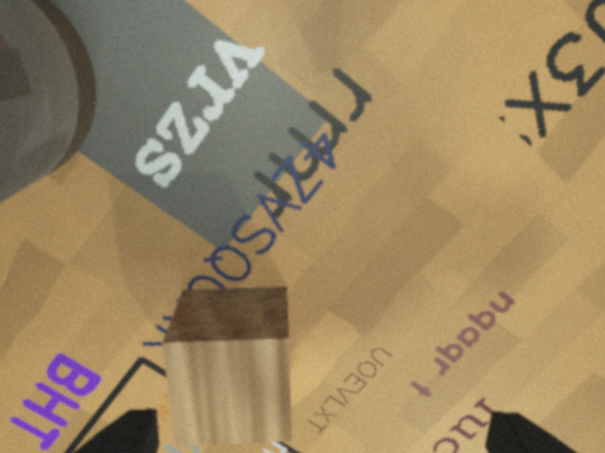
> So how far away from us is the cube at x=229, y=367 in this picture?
Maybe 0.148 m.
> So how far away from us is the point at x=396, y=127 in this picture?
Maybe 0.163 m.
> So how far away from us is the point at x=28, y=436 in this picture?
Maybe 0.191 m.
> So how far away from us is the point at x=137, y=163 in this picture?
Maybe 0.163 m.
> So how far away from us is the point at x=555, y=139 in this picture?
Maybe 0.166 m.
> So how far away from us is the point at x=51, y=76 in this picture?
Maybe 0.126 m.
